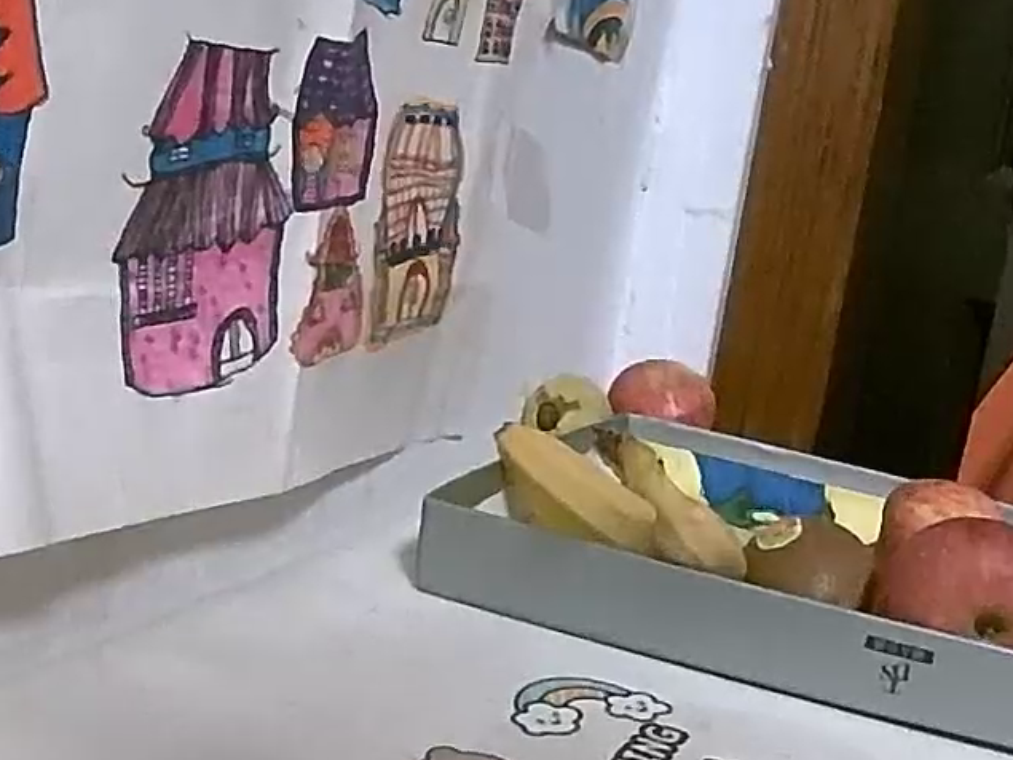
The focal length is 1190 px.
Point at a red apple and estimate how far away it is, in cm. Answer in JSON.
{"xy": [981, 578], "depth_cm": 39.5}
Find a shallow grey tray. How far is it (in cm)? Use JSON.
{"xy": [477, 556], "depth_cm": 43.4}
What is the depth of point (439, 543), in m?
0.44
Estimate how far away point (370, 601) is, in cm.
42.1
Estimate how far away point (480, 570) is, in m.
0.43
